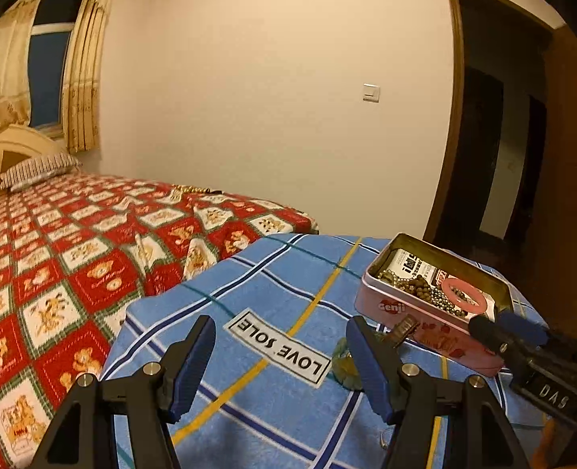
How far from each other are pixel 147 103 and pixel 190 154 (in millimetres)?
705

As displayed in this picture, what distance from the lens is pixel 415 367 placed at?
70 millimetres

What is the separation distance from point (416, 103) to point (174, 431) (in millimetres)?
1432

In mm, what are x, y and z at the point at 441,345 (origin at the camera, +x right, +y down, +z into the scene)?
(156, 107, 195)

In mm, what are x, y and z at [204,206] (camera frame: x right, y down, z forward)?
(-173, -59, 487)

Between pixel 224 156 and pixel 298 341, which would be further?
pixel 224 156

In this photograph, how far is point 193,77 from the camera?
4.620 feet

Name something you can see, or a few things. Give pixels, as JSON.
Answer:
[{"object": "red patterned blanket", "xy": [57, 260]}]

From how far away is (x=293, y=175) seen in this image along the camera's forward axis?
4.722ft

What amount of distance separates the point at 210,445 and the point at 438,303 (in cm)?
27.1

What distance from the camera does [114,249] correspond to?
0.291 meters

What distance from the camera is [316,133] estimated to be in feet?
4.253

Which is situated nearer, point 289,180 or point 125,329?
point 125,329

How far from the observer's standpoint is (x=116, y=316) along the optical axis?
7.91 inches

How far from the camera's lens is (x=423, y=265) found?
32.9cm

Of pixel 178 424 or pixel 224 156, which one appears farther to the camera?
pixel 224 156

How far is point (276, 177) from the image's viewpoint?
1.484m

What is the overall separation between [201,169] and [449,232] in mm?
2743
